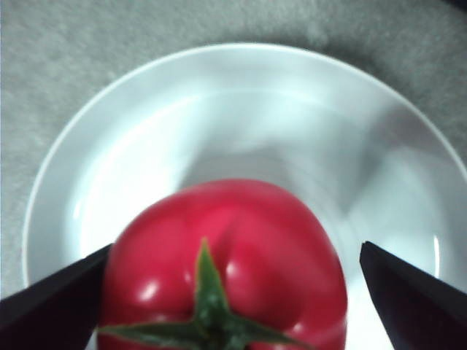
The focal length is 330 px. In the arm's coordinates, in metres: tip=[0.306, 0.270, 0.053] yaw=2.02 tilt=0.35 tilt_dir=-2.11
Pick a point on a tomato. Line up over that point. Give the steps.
Tomato: pixel (225, 256)
Going straight down, the gripper lands at: (242, 252)
Error right in the image ≈ 0.004 m
Error up in the image ≈ 0.013 m
Image right, in the arm's axes = (cos(yaw), sin(yaw)) = (cos(2.02), sin(2.02)) = (-0.434, 0.901)
Image up, in the arm's axes = (-sin(yaw), cos(yaw)) = (-0.901, -0.434)
Move = error right · image right + error up · image up = 0.004 · (-0.434, 0.901) + 0.013 · (-0.901, -0.434) = (-0.013, -0.002) m
Goal = tip + move = (0.306, 0.270) + (-0.013, -0.002) = (0.293, 0.268) m
Distance to move = √((-0.013)² + (-0.002)²) = 0.013 m
Already lined up (within 0.02 m)? 0.013 < 0.02, so yes
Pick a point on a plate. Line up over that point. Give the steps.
Plate: pixel (220, 95)
Going straight down, the gripper lands at: (242, 252)
Error right in the image ≈ -0.012 m
Error up in the image ≈ 0.060 m
Image right, in the arm's axes = (cos(yaw), sin(yaw)) = (cos(2.02), sin(2.02)) = (-0.434, 0.901)
Image up, in the arm's axes = (-sin(yaw), cos(yaw)) = (-0.901, -0.434)
Move = error right · image right + error up · image up = -0.012 · (-0.434, 0.901) + 0.060 · (-0.901, -0.434) = (-0.049, -0.037) m
Goal = tip + move = (0.306, 0.270) + (-0.049, -0.037) = (0.257, 0.233) m
Distance to move = √((-0.049)² + (-0.037)²) = 0.061 m
Already lined up (within 0.02 m)? 0.061 ≥ 0.02, so no
